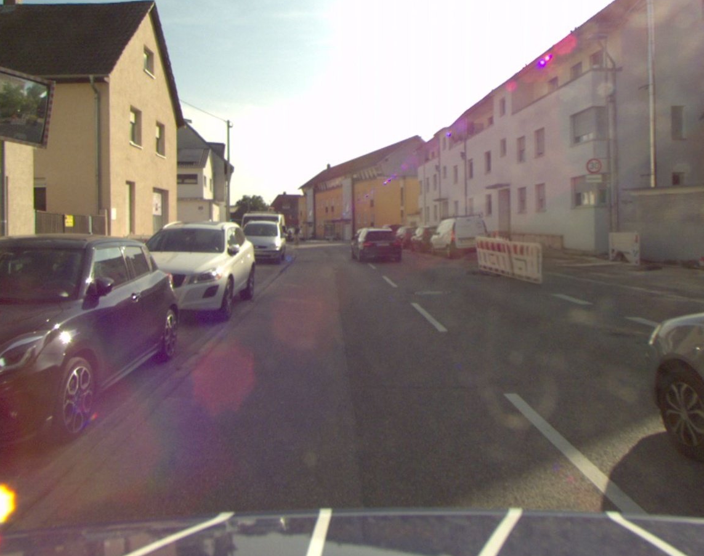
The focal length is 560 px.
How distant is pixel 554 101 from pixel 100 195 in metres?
20.6

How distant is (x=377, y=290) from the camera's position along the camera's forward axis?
14.9m

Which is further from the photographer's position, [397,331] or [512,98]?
[512,98]

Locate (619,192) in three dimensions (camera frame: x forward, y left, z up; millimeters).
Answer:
(23074, -10806, 3526)

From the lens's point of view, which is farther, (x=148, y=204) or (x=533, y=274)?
(x=148, y=204)

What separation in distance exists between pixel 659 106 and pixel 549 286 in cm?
1354

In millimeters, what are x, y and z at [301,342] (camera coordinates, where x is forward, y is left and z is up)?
(8230, 755, -913)

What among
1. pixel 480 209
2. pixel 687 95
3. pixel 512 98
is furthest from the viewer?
pixel 480 209

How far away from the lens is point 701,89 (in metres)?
23.0

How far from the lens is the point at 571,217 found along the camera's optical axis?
83.0ft

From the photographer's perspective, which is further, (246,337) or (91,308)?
(246,337)

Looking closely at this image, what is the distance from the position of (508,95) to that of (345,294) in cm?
2288

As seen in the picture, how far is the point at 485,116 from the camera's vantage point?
39721mm

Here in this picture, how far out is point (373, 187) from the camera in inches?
2728

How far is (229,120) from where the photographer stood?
43685 mm

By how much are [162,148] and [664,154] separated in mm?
20682

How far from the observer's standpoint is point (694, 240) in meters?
16.8

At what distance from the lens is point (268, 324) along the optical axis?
9.81 m

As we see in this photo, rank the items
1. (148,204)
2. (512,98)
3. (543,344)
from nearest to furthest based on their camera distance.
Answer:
1. (543,344)
2. (148,204)
3. (512,98)

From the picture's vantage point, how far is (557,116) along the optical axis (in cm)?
2612

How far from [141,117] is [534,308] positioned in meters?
15.6

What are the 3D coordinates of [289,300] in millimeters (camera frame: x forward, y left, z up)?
(12670, 1444, -489)

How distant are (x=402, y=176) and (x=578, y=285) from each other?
55.7 m
